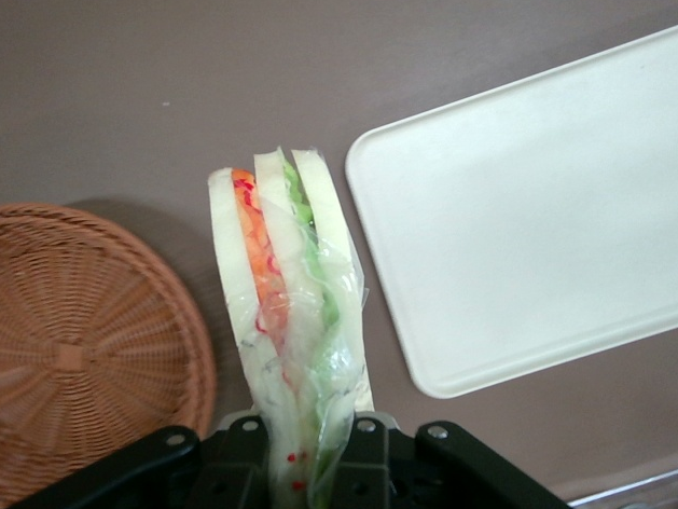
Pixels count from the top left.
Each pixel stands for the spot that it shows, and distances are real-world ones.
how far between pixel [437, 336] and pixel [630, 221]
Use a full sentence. The distance of pixel [437, 336] from pixel [630, 221] is about 211 millimeters.
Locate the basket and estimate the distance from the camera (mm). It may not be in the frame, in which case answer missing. [83, 344], 396 millimeters
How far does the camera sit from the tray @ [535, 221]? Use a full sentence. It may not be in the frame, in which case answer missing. The z-distance from the camera to the tray @ [535, 221] is 389 millimeters.
